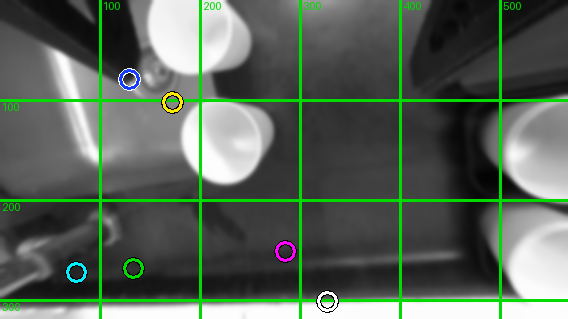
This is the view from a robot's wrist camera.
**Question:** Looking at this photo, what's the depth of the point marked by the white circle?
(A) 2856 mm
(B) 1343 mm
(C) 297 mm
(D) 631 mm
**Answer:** (C) 297 mm

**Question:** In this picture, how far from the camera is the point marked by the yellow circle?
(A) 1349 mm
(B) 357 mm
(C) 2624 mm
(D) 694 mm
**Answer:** (B) 357 mm

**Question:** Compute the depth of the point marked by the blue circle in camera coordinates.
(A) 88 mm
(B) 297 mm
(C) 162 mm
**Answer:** (A) 88 mm

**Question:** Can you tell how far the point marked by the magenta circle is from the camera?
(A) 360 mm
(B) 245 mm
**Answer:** (A) 360 mm

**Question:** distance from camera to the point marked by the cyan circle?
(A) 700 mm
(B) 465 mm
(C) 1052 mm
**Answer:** (B) 465 mm

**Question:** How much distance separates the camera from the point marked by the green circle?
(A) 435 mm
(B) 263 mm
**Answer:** (A) 435 mm

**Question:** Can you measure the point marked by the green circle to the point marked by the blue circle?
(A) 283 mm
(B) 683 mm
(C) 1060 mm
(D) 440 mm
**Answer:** (D) 440 mm

